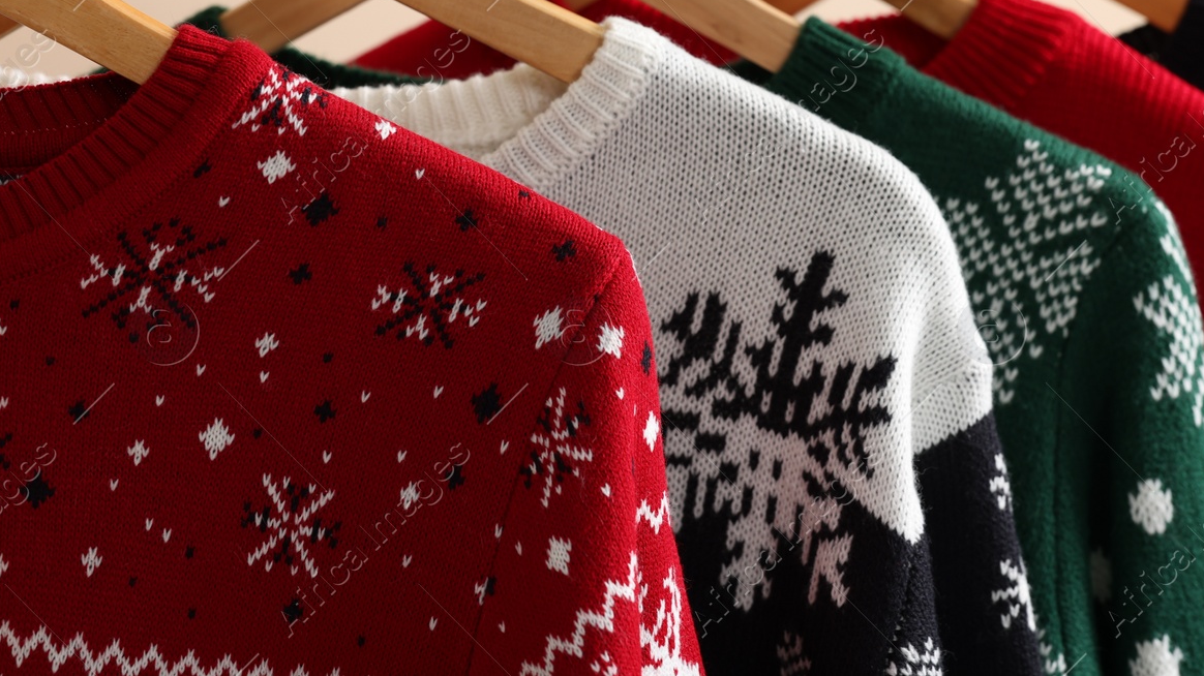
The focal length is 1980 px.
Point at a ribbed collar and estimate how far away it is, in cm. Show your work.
Position in the image: (528, 105)
Edge pixels: (342, 96), (673, 50)
Apparent span = √((673 - 342)² + (96 - 50)²) = 334 px
Physical span ≈ 16.1 cm
Depth = focal length · physical span / apparent span = 1980 · 16.1 / 334 = 95.4 cm
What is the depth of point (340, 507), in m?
0.867
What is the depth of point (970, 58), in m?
1.077
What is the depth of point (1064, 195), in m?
0.974
